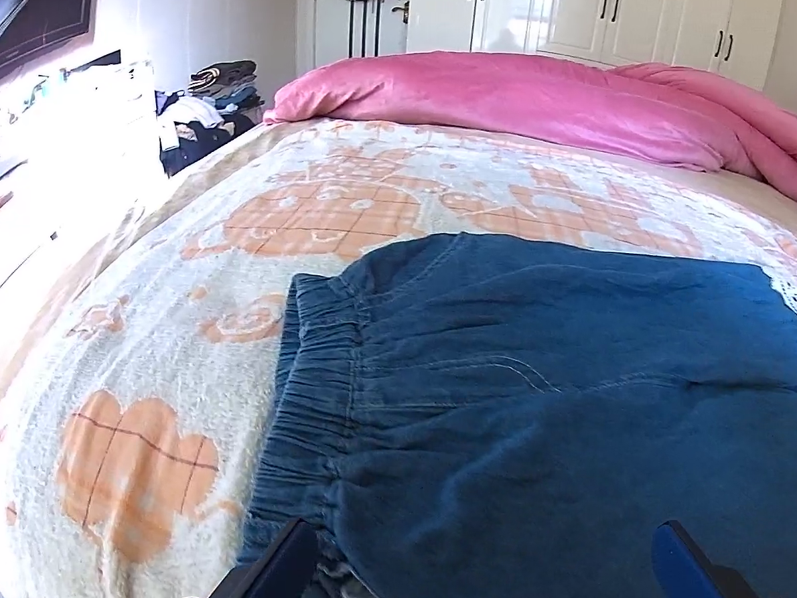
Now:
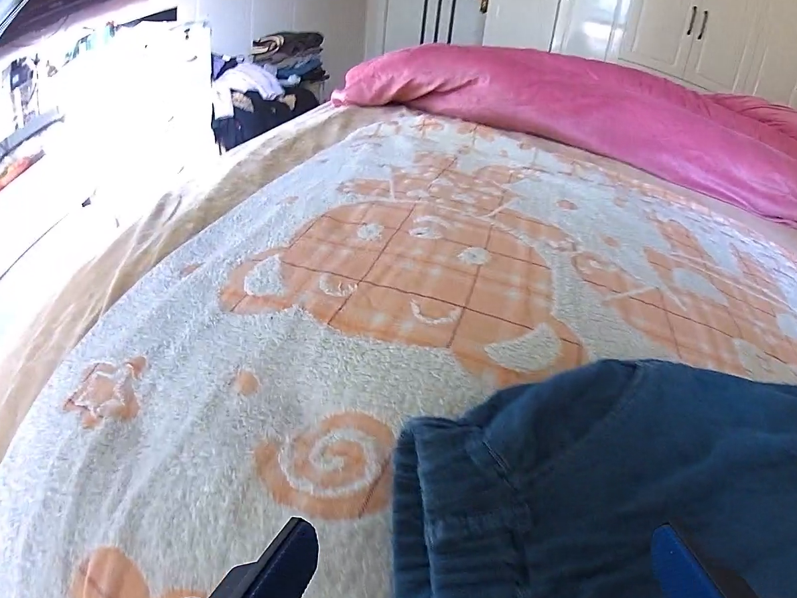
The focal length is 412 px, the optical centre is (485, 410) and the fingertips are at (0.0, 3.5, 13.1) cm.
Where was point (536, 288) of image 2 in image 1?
[405, 215]
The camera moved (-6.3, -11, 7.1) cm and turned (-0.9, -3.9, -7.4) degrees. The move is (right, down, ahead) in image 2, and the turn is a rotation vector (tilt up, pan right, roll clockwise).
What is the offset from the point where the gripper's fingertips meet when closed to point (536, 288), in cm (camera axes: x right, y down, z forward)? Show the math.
In image 1: (405, 215)
Lens distortion: too large to triangulate
Depth ~ 28.3 cm
Right of the camera ~ 3.6 cm
Down from the camera ~ -8.7 cm
From the fingertips = (right, down, depth) - fingertips = (3.6, -8.7, 28.3) - (0.0, 3.5, 13.1) = (3.6, -12.2, 15.2) cm
Between the fingers? no
